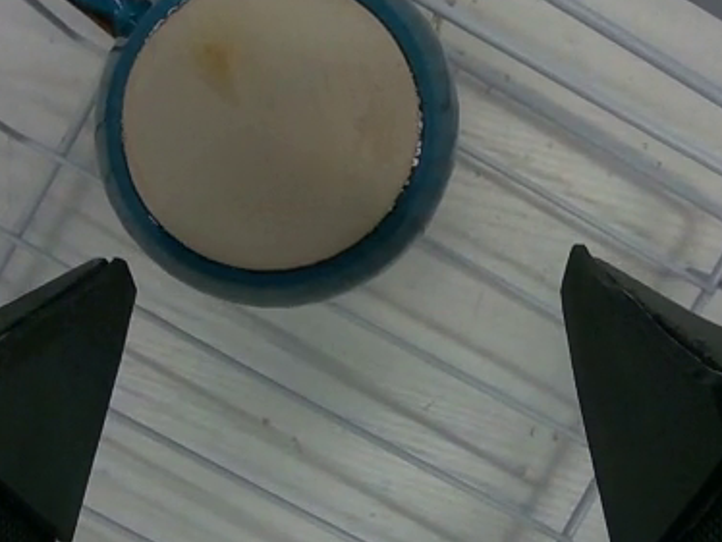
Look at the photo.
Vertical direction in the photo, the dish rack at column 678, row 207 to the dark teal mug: up.
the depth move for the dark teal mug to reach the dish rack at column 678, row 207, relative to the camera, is farther
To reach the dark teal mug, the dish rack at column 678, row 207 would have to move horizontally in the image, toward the left.
